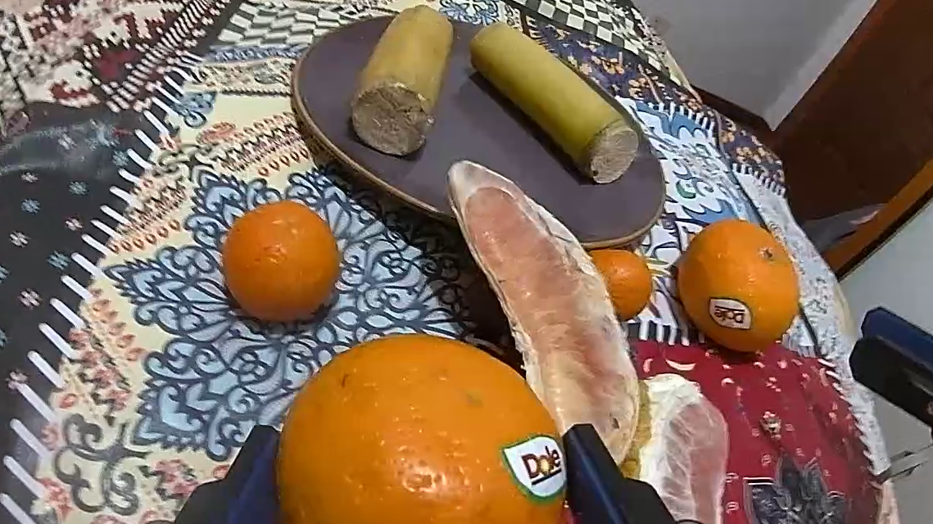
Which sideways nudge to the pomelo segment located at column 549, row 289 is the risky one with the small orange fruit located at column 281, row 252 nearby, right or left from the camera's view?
left
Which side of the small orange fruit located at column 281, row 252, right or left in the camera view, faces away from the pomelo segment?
left
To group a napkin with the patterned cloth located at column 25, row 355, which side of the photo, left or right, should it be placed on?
left
